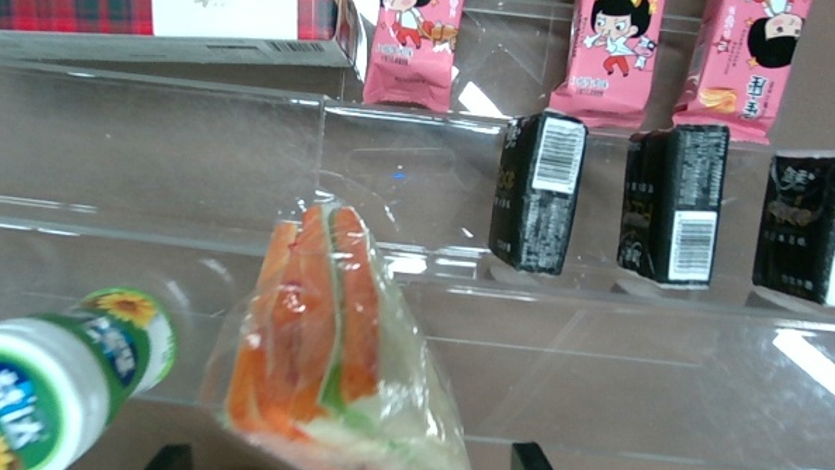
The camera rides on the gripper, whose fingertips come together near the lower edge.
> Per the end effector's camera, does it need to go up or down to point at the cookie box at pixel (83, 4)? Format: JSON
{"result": "up"}
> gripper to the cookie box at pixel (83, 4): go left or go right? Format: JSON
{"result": "left"}
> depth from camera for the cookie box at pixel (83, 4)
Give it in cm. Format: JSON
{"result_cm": 26.9}
